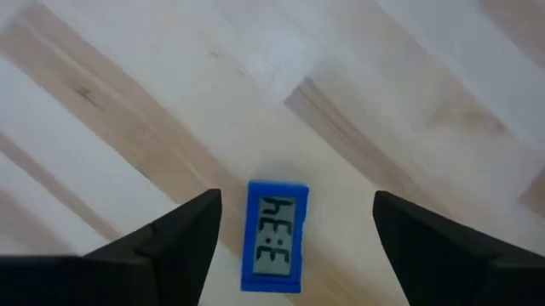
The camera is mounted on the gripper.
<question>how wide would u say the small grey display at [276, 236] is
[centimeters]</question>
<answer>That'd be about 2.1 centimeters.</answer>
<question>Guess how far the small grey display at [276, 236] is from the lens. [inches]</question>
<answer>Close to 6.3 inches.</answer>
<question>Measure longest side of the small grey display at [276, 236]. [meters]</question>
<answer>0.044 meters end to end.</answer>
